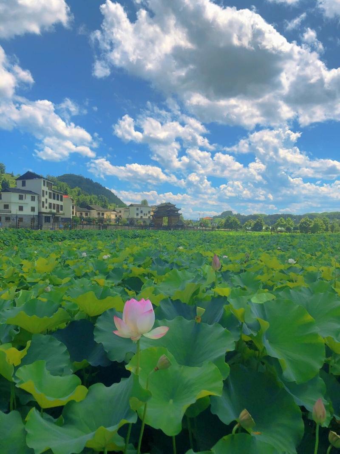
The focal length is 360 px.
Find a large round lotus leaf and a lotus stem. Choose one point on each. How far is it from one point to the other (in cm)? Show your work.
Large round lotus leaf: at (174, 388), depth ≈ 143.6 cm
Lotus stem: at (137, 358), depth ≈ 143.8 cm
Difference in the image plane ≈ 18.9 cm
Depth difference = 143.8 - 143.6 = 0.2 cm
Distance = √(difference in the image plane² + depth difference²) = √(18.9² + 0.2²) = 18.9 cm
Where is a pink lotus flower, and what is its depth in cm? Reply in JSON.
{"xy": [138, 321], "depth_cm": 143.7}
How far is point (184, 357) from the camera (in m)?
1.473
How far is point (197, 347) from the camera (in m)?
1.475
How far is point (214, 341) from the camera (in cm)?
147.3
